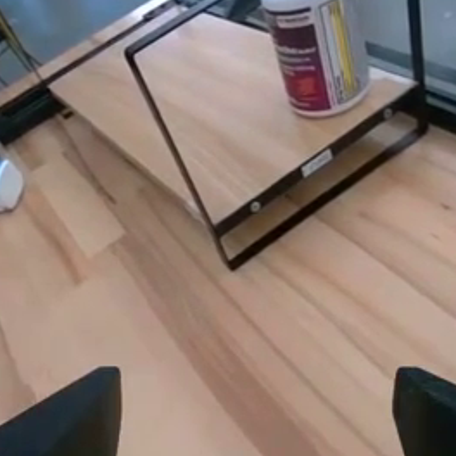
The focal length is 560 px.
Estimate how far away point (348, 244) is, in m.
0.405
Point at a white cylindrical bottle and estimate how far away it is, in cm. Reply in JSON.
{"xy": [310, 4], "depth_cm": 37.0}
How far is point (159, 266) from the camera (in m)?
0.460
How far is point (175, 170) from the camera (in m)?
0.461
